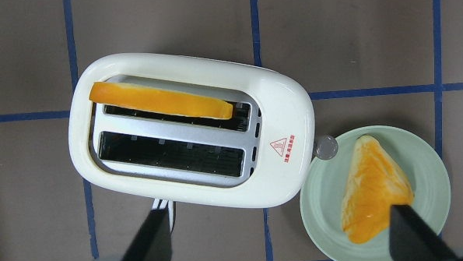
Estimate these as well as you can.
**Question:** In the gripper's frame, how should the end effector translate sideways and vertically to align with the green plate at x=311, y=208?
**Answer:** 70 millimetres to the right; 147 millimetres down

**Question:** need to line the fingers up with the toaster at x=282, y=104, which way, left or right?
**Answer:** right

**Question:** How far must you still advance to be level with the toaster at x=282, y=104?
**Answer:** 164 millimetres

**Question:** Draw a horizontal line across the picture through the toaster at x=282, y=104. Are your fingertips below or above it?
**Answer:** below

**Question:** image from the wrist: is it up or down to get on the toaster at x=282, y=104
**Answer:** up

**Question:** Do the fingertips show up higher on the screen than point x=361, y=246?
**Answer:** yes

